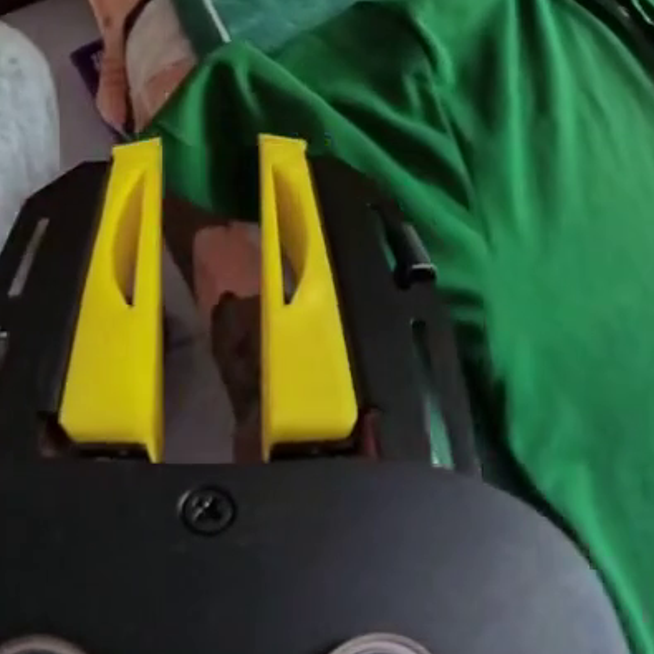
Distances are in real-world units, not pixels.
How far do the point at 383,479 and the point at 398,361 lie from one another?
0.022 meters

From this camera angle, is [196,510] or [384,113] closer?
[196,510]

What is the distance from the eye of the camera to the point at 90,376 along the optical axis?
6.8 centimetres

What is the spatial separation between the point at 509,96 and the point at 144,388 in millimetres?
290

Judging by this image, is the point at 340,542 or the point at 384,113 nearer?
the point at 340,542

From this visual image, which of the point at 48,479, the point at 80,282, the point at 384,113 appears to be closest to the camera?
the point at 48,479

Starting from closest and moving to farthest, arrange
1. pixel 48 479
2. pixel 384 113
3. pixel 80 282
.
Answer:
1. pixel 48 479
2. pixel 80 282
3. pixel 384 113

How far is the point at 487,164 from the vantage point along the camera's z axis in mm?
259

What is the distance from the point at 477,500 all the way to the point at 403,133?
0.717ft

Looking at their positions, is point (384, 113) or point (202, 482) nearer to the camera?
point (202, 482)

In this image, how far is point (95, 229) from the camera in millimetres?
82

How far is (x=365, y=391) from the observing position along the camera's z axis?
7.4 cm

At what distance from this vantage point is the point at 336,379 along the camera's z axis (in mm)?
75

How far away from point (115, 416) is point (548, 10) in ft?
1.308

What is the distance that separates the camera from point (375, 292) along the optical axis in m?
0.085

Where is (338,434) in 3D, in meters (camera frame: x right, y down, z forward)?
(0.002, 0.016, 0.071)

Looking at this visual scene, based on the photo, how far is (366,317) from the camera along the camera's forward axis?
0.082 m

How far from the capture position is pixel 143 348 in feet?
0.237

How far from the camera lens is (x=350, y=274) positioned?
86 millimetres

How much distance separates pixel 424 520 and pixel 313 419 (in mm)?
22

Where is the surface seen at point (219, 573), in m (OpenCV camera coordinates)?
(-0.010, 0.029, 0.050)

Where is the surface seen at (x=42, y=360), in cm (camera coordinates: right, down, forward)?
(-4.4, 0.8, 6.6)

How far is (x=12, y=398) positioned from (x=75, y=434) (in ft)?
0.038
